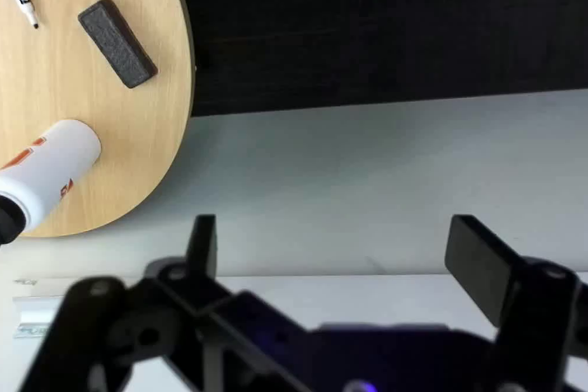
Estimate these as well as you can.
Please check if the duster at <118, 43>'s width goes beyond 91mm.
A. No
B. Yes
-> A. No
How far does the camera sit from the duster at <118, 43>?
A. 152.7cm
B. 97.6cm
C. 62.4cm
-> C. 62.4cm
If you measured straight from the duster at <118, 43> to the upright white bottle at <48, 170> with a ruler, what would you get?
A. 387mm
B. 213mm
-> B. 213mm
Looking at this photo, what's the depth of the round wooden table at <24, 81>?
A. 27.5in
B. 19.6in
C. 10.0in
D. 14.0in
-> A. 27.5in
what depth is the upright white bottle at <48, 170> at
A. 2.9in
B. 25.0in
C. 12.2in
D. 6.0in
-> B. 25.0in
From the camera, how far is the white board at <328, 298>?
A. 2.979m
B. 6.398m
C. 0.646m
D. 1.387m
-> C. 0.646m
